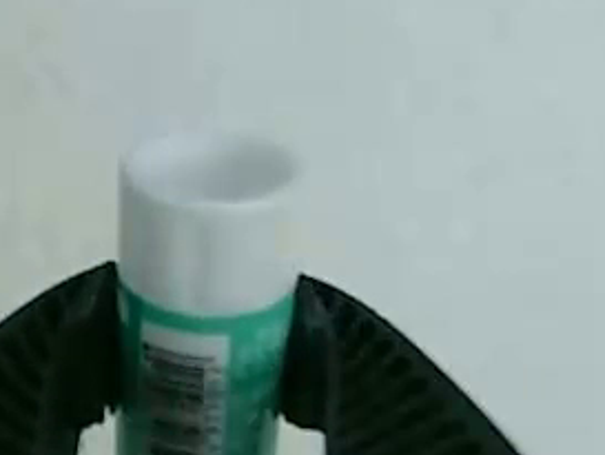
**What depth does the camera see pixel (561, 158) at? Use a full sentence.**
From where the picture was taken, pixel (561, 158) is about 35.9 centimetres away.

**How much more depth does pixel (335, 334) have than pixel (486, 449)? Use a full sentence.**
Behind pixel (486, 449), at a greater camera distance, sits pixel (335, 334), by 2.3 centimetres.

**Report the depth value at pixel (384, 227). Use a full sentence.**
Along the camera's viewing axis, pixel (384, 227) is 33.9 centimetres out.

